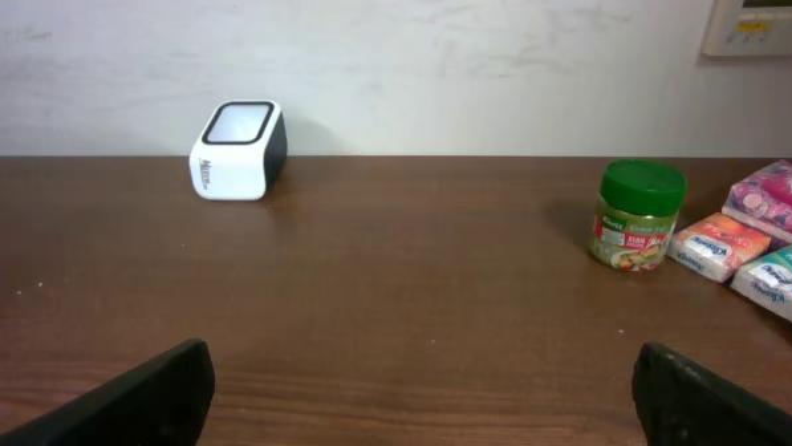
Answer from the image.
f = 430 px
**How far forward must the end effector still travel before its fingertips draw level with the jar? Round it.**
Close to 0.26 m.

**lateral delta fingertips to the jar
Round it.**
0.18 m right to line up with the jar.

